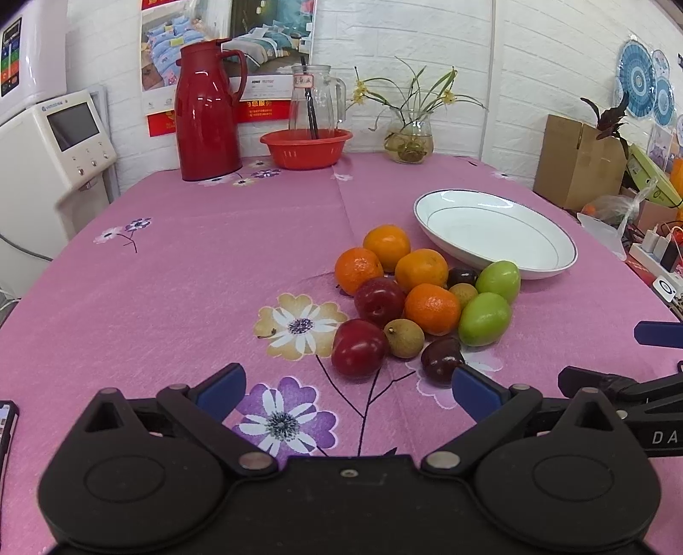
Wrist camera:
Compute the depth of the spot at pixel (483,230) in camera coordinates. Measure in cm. Estimated at 37.0 centimetres.
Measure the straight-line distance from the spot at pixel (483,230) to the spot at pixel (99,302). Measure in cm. Roughly 45.2 centimetres.
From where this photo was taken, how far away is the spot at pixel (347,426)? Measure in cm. It's roughly 17.6 centimetres from the lens.
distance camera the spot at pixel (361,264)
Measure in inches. It's roughly 9.9 inches from the lens.
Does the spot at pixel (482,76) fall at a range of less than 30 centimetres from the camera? no
